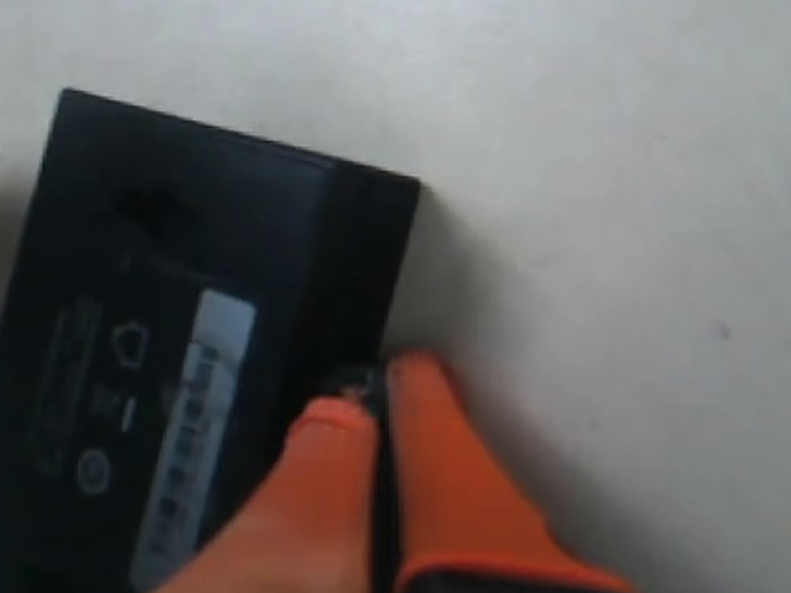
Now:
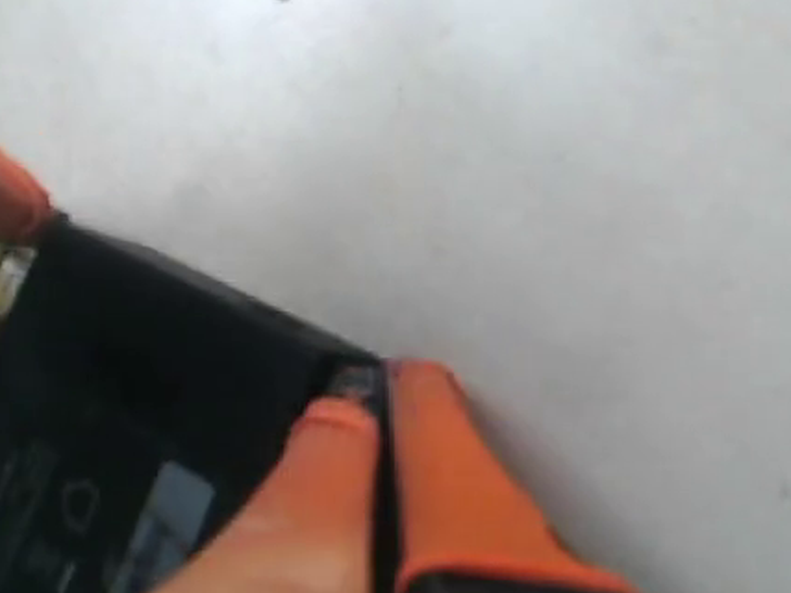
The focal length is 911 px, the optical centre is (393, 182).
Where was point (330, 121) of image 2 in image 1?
[276, 26]
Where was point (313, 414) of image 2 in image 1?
on the gripper
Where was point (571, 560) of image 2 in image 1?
on the gripper
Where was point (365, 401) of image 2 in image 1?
on the gripper
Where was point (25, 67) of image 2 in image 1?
out of view
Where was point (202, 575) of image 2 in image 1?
on the gripper
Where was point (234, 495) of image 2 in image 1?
moved
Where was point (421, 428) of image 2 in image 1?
on the gripper
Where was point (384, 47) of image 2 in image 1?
out of view
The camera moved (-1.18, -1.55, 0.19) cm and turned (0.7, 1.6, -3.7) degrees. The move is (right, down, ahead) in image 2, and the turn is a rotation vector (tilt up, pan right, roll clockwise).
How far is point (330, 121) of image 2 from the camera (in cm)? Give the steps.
In image 1: (276, 26)
Lens distortion: small
Corrected for the turn = (276, 26) rotated by (-0.7, -1.6, 3.7) degrees = (260, 29)
Shift in y = 29 - 121 = -92 px
Pixels from centre = 29 - 182 = -153 px
Depth = (focal length * move down - pixels from centre * move ahead) / shift = (911 * (-1.55) - (-153) * 0.19) / (-92) = (-1412.05 - (-29.07)) / (-92) = -1382.98 / (-92) = 15.0 cm
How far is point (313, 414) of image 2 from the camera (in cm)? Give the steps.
In image 1: it moves with the camera, so can't triangulate
Depth ~ 9.9 cm
